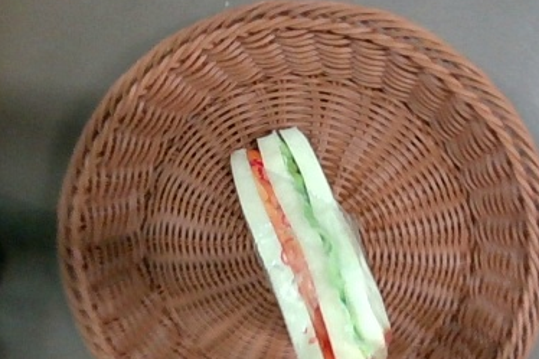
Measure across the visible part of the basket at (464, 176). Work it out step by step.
True size: about 29.2 cm
Edges: (86, 339), (528, 132)
Apparent size = sqrt((528 - 86)^2 + (339 - 132)^2) = 488 px
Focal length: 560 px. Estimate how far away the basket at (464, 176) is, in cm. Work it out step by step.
Distance from the camera = focal length * true size / apparent size = 560 * 29.2 / 488 = 33.5 cm
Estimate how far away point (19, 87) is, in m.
0.366
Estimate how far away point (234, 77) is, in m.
0.336
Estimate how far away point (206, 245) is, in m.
0.375
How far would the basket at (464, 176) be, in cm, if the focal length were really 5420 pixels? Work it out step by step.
Distance from the camera = focal length * true size / apparent size = 5420 * 29.2 / 488 = 324.3 cm
